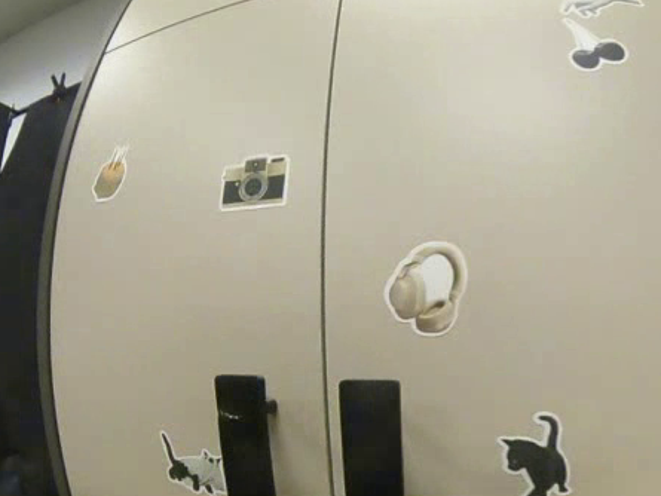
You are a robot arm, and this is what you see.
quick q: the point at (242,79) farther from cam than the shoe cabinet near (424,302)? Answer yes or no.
yes
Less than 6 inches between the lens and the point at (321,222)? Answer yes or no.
no
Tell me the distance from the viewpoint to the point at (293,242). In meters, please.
0.288 meters
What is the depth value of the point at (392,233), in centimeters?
26.9 centimeters
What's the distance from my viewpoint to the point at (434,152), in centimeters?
27.3 centimeters
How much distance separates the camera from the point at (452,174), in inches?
10.5 inches
